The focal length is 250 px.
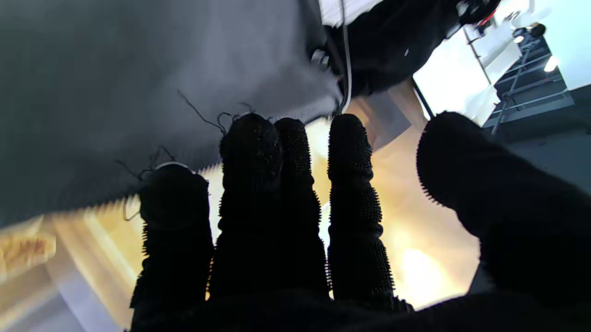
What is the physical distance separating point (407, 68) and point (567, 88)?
17.992 ft

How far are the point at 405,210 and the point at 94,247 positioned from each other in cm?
81.5

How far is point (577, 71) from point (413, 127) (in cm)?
447.9

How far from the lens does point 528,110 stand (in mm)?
4400

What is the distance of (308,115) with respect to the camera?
0.22 meters

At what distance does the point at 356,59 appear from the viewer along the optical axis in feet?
0.71

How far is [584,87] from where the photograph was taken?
3594mm

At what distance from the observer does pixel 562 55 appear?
3.51m

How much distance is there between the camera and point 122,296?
42.3cm

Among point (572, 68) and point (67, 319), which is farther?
point (572, 68)

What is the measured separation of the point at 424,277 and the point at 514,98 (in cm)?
542.6

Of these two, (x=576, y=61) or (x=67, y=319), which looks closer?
(x=67, y=319)

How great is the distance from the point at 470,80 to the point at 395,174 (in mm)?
2403

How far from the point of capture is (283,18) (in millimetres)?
204

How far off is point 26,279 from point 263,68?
1.610 feet

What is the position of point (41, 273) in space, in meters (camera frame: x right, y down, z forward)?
(-0.394, 0.168, 0.386)

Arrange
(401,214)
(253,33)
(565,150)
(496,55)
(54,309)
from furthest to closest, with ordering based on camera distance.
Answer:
(565,150)
(496,55)
(401,214)
(54,309)
(253,33)

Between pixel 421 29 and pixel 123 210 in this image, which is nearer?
pixel 421 29

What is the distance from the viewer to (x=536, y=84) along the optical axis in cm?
416.1

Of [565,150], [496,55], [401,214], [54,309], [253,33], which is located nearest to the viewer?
[253,33]

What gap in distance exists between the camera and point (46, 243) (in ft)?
1.32

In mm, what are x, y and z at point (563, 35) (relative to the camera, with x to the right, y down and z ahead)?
(3674, -1787, 3352)

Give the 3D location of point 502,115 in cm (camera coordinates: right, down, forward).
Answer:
(387.0, -93.6, 463.6)
